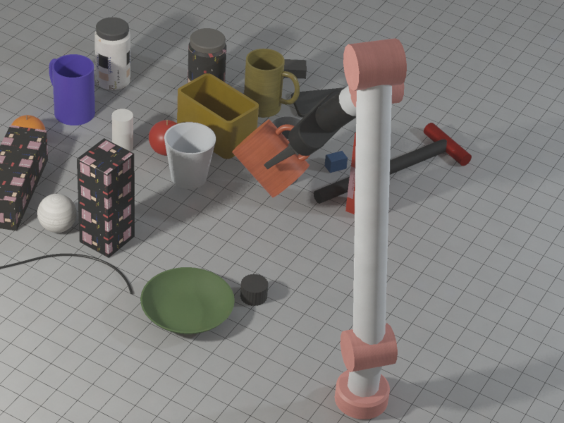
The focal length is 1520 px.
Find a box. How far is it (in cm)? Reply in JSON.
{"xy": [20, 172], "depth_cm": 261.9}
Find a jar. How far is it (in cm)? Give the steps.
Pixel: (206, 54)
Edge pixels: (206, 72), (208, 28)
Apparent span = sqrt((208 - 206)^2 + (72 - 28)^2) = 44 px
Real span: about 8.6 cm
Distance from the camera = focal length * real span / apparent span = 1520 * 8.6 / 44 = 297.1 cm
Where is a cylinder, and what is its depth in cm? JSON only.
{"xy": [123, 128], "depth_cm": 274.4}
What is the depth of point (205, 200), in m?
2.699
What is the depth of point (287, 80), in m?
2.986
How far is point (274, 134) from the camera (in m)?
2.587
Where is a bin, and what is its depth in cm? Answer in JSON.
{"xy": [218, 111], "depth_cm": 287.4}
